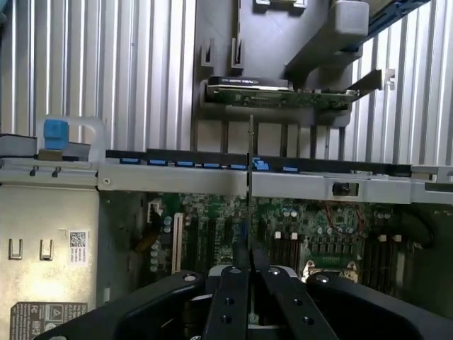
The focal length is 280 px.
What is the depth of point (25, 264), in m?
0.188
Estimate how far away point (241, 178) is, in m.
0.195
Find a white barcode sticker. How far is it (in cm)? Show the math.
Pixel: (78, 237)
Endpoints: (78, 231), (78, 264)
Apparent size = 264 − 231 = 33 px
Real size ≈ 2.4 cm
Depth = focal length × real size ÷ apparent size = 280 × 2.4 ÷ 33 = 20.4 cm
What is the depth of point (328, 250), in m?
0.357
